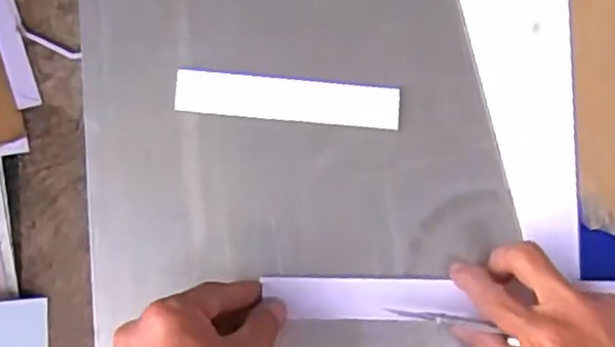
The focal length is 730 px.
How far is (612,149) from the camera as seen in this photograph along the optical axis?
19.55 inches

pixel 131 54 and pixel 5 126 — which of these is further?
pixel 5 126

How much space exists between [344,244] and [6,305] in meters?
0.842

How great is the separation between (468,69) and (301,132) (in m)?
0.124

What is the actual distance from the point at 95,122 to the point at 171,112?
0.166 feet

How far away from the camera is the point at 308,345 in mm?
475

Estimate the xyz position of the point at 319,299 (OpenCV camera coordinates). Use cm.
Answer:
(0.8, 8.2, 47.5)

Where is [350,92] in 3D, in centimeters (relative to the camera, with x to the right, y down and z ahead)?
(2.9, -5.4, 49.3)

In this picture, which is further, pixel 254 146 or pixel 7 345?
pixel 7 345

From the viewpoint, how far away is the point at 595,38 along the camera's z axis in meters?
0.500

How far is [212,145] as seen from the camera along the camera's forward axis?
1.586 feet

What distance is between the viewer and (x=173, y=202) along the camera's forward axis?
18.90 inches

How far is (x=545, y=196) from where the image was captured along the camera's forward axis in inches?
19.39

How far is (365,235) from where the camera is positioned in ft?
1.608

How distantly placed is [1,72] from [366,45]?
0.900 m

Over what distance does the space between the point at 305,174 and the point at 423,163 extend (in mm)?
80

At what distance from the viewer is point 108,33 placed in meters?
0.490

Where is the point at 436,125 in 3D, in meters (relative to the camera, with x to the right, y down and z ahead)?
(0.087, -0.032, 0.495)

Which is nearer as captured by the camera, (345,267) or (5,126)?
(345,267)

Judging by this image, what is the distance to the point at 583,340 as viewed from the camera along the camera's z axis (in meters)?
0.401

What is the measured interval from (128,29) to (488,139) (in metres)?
0.255
